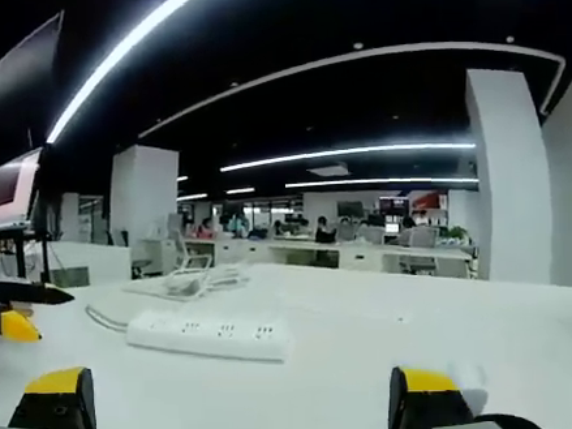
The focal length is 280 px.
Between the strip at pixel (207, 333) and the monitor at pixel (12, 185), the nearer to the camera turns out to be the strip.
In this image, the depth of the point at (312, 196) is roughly 17.5 feet.
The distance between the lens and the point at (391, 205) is 17.1 feet.
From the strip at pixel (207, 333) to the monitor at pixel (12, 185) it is 3.0 feet.
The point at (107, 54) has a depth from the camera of 6.5 feet.
